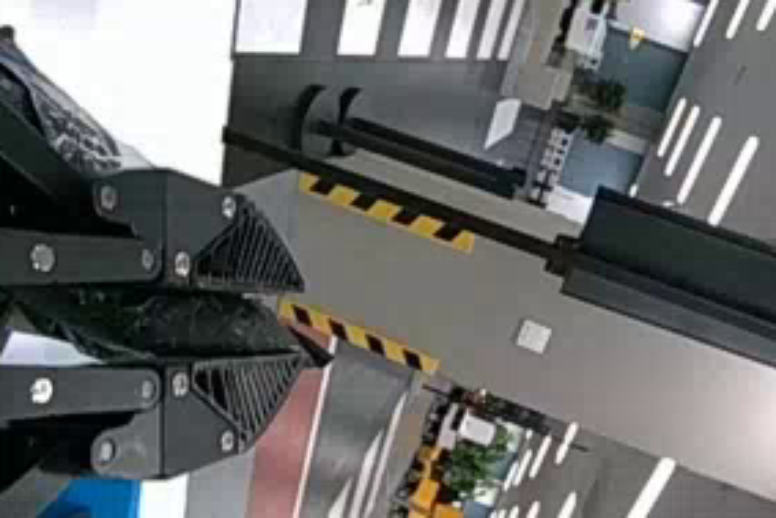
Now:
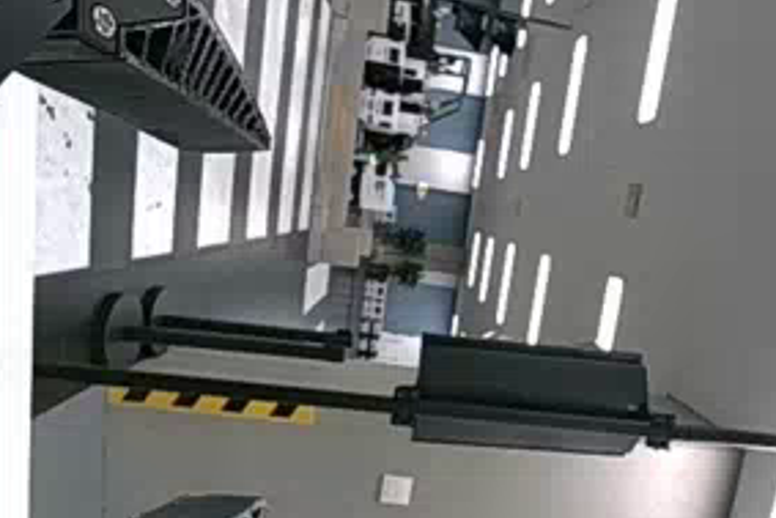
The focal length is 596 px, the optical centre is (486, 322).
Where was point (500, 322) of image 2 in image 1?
[681, 200]
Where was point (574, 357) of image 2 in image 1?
[758, 251]
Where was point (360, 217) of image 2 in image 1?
[563, 58]
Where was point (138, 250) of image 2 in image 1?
[344, 46]
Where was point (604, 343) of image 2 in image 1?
out of view
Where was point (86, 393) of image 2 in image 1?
[284, 174]
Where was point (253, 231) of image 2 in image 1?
[453, 50]
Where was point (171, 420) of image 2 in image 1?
[347, 218]
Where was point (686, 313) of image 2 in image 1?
out of view
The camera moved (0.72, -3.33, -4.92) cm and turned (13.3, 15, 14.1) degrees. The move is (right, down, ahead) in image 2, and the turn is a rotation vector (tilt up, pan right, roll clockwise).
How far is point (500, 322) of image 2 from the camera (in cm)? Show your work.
Match in image 1: (681, 200)
Lens distortion: small
Corrected for the turn = (681, 200) rotated by (-13.3, -15, -14.1) degrees = (500, 319)
Disparity in y = 319 - 322 = -3 px, too small to triangulate
Depth by eye ≈ 843.6 cm
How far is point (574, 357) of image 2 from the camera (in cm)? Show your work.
Match in image 1: (758, 251)
Lens distortion: small
Corrected for the turn = (758, 251) rotated by (-13.3, -15, -14.1) degrees = (579, 349)
Disparity in y = 349 - 357 = -8 px, too small to triangulate
Depth by eye ≈ 182.2 cm
